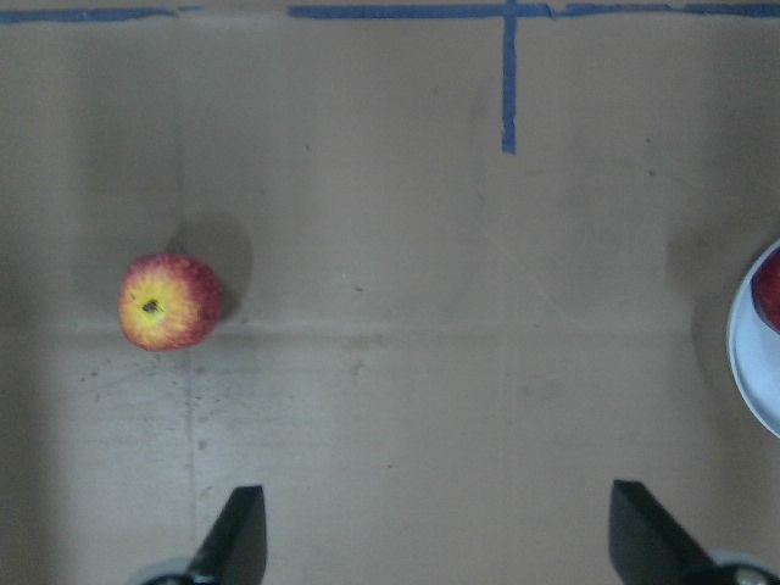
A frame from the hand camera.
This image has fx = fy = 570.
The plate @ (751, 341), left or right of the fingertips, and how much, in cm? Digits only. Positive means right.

25.8

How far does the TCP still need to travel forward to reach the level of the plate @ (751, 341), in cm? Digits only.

27.1

